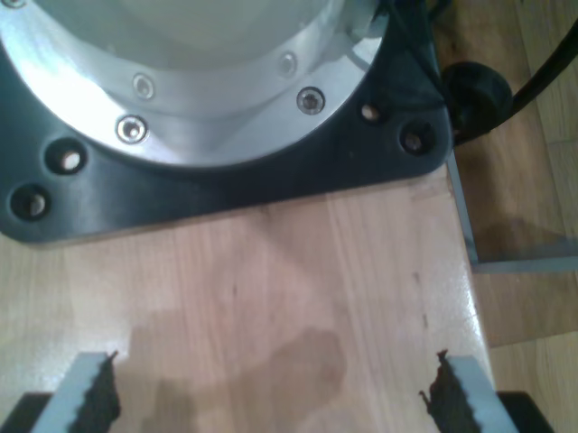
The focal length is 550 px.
[request] Judge whether the spot at pixel (101,192) lies more than 0.4 meters away from the camera. Reply YES or NO.
[reply] NO
[request] In this picture, how far from the camera is the spot at pixel (408,225)? Give it in m.
[reply] Looks like 0.178 meters.
[request] How far apart are the spot at pixel (101,192) and the bare wooden desk @ (298,299) in real space, point to point? Give it in m.
[reply] They're about 0.068 meters apart.
[request] What's the camera depth reading for the bare wooden desk @ (298,299)? Give it in m.
[reply] Approximately 0.174 meters.
[request] The spot at pixel (36,413) — depth? Give it in m.
[reply] The depth is 0.112 meters.
[request] Can you tell if the spot at pixel (141,60) is closer to the camera than the spot at pixel (196,161)? Reply YES or NO.
[reply] YES
